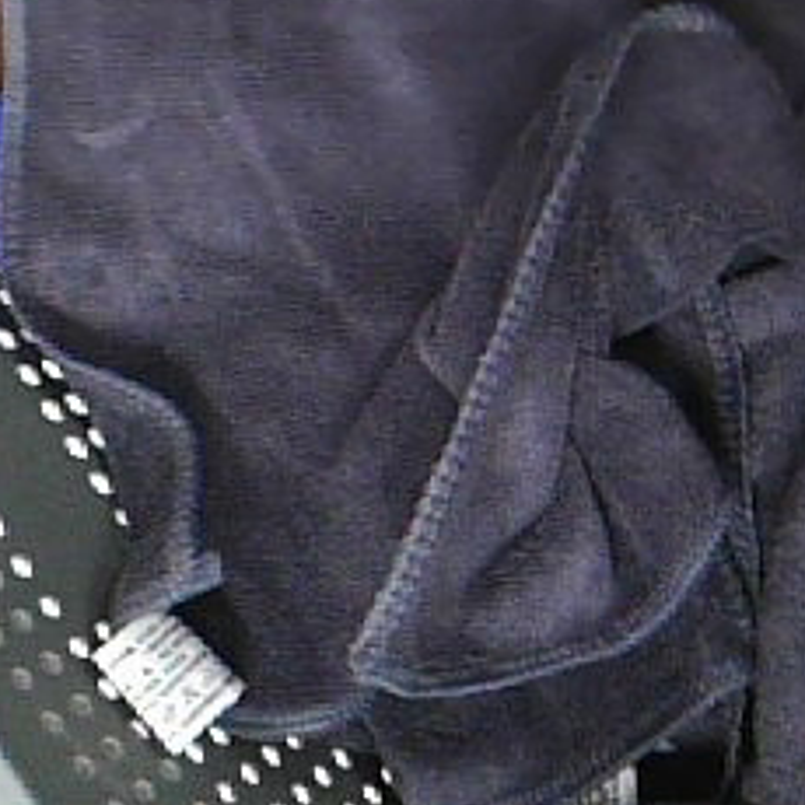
<question>Looking at the picture, what's the actual width of the small white tag near (176, 684) (centimetres)? Just the number.</question>
<answer>2.6</answer>
<question>Tell me the distance from the viewpoint to the small white tag near (176, 684). Measure in centimetres. Just the number.</question>
<answer>34.1</answer>
